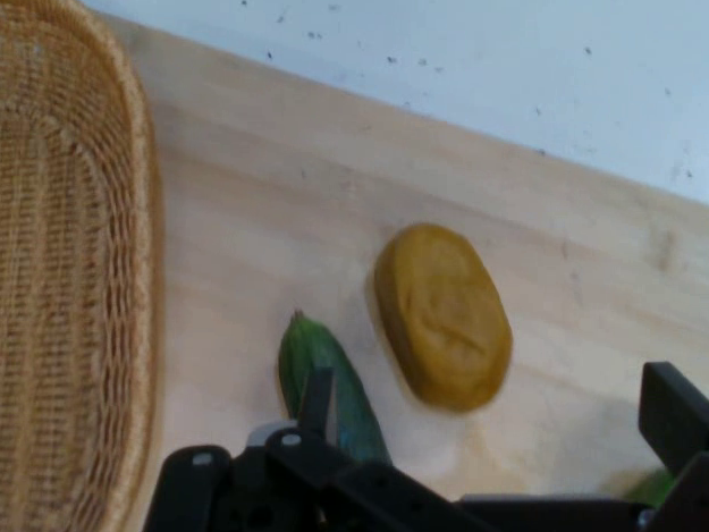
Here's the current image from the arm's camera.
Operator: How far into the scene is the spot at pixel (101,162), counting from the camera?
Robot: Roughly 0.378 metres from the viewpoint.
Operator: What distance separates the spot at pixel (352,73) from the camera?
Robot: It's roughly 0.425 metres from the lens.
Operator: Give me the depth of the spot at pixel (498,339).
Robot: Close to 0.303 metres.
